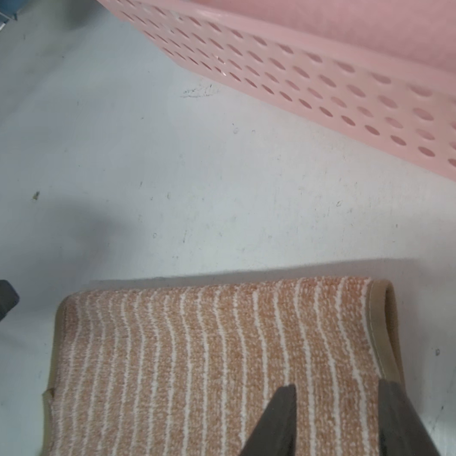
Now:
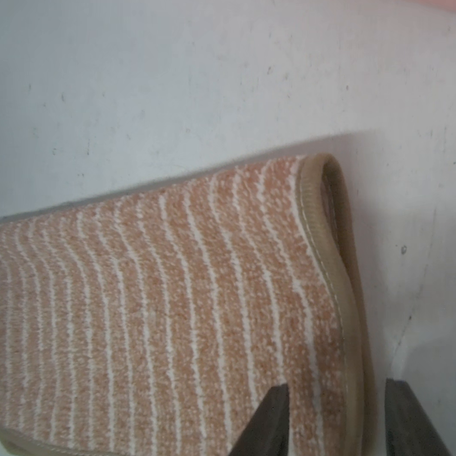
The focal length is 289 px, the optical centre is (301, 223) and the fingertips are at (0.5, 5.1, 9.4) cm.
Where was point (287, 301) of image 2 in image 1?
[346, 384]
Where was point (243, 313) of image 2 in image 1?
[309, 390]
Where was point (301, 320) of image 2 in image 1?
[357, 402]
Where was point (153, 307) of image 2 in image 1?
[232, 376]
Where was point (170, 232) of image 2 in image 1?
[258, 320]
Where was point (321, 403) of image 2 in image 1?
out of view
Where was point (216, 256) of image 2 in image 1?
[291, 342]
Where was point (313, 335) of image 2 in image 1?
[367, 415]
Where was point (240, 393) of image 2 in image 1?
out of view
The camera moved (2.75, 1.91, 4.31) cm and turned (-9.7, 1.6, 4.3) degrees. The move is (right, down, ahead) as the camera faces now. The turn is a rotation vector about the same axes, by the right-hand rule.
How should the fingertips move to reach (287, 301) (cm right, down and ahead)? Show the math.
In image 1: (346, 384)
Lens distortion: small
Corrected for the turn = (346, 384) rotated by (9.7, -1.6, -4.3) degrees = (344, 321)
Shift in x = 344 − 287 = 57 px
Pixels from centre = 344 − 301 = 43 px
Depth = (focal length × move right − pixels from centre × move ahead) ÷ shift = (289 × 2.75 − 43 × 4.31) ÷ 57 = (794.75 − 185.33) ÷ 57 = 609.42 ÷ 57 = 10.7 cm
Right of the camera ≈ -0.5 cm
Down from the camera ≈ 2.7 cm
From the fingertips = (right, down, depth) − fingertips = (-0.5, 2.7, 10.7) − (0.5, 5.1, 9.4) = (-1.0, -2.4, 1.3) cm
Between the fingers? no
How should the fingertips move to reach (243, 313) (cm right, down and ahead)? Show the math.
In image 1: (309, 390)
Lens distortion: small
Corrected for the turn = (309, 390) rotated by (9.7, -1.6, -4.3) degrees = (310, 329)
Shift in x = 310 − 243 = 67 px
Pixels from centre = 310 − 301 = 9 px
Depth = (focal length × move right − pixels from centre × move ahead) ÷ shift = (289 × 2.75 − 9 × 4.31) ÷ 67 = (794.75 − 38.79) ÷ 67 = 755.96 ÷ 67 = 11.3 cm
Right of the camera ≈ -2.3 cm
Down from the camera ≈ 3.3 cm
From the fingertips = (right, down, depth) − fingertips = (-2.3, 3.3, 11.3) − (0.5, 5.1, 9.4) = (-2.8, -1.8, 1.9) cm
Between the fingers? no
